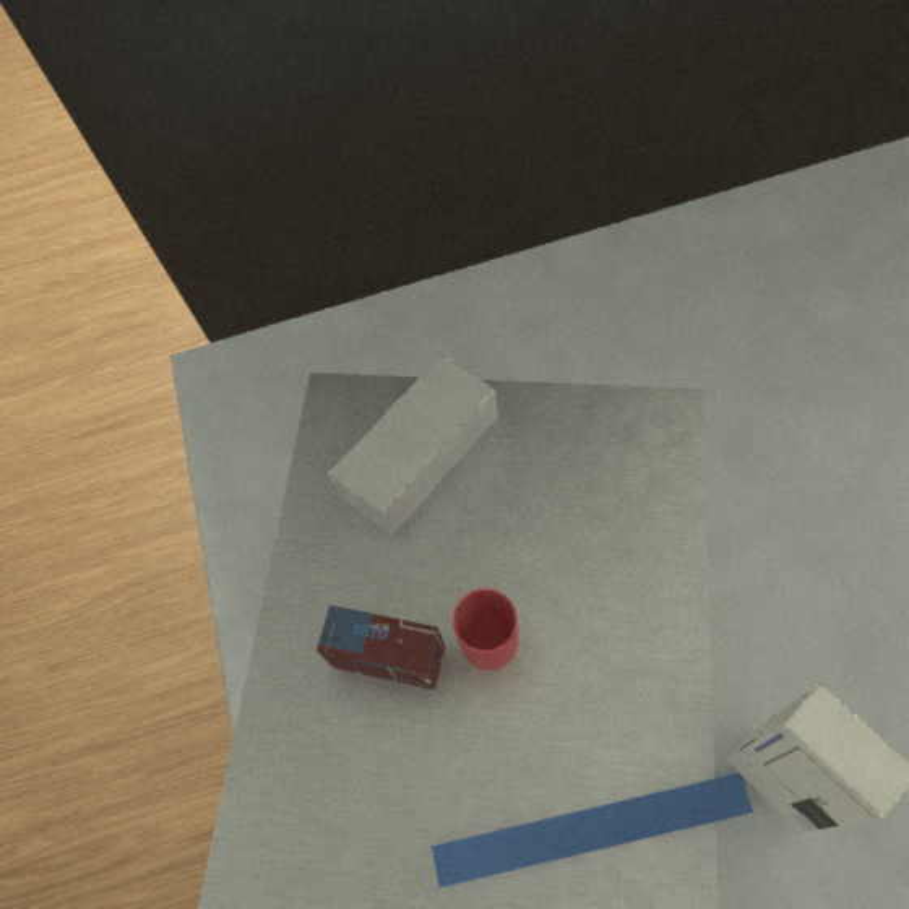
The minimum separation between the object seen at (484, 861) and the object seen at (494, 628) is 3.2 inches.
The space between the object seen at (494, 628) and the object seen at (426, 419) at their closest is 2.8 inches.
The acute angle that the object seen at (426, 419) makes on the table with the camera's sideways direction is 50 degrees.
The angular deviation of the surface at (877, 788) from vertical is 90 degrees.
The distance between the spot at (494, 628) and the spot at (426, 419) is 5.1 inches.
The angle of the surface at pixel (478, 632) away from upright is 89 degrees.
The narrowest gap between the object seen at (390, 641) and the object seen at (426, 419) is 2.3 inches.
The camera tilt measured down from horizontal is 63 degrees.
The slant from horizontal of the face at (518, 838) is 0 degrees.
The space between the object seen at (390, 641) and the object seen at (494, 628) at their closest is 0.3 inches.
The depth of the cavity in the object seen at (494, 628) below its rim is 1.7 inches.
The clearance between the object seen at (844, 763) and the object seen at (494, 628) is 4.8 inches.
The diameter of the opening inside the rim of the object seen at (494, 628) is 1.3 inches.
